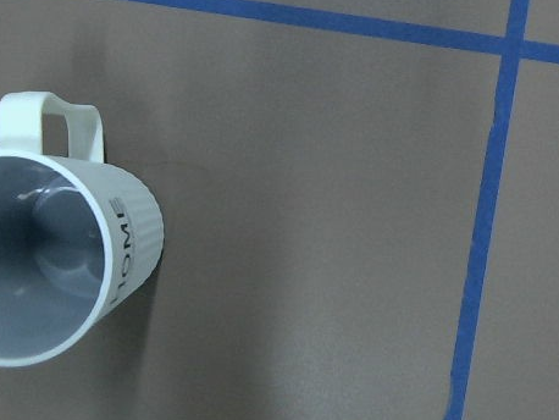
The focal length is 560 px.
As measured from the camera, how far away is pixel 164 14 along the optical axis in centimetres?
30.7

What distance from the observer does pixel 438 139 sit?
0.31 metres

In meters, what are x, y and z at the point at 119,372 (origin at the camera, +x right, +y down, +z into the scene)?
(-0.089, 0.091, 0.322)

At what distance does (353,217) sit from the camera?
0.31 metres

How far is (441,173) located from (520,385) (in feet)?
0.41

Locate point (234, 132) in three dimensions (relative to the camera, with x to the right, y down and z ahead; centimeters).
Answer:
(-2.5, -4.3, 31.0)

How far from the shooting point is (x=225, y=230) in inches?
12.37

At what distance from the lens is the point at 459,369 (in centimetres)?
31.5

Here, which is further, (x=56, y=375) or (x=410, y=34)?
(x=56, y=375)

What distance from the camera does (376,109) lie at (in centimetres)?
30.7

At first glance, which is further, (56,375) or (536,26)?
(56,375)

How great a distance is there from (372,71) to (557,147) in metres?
0.11

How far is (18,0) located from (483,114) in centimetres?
26.4

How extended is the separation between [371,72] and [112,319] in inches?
7.80

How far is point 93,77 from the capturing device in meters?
0.31

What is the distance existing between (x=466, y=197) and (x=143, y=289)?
186 millimetres

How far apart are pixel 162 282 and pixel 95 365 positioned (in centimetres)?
6.0

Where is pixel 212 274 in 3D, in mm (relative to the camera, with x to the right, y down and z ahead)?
(-37, 35, 316)

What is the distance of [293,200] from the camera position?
31.2cm

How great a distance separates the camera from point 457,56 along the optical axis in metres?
0.30
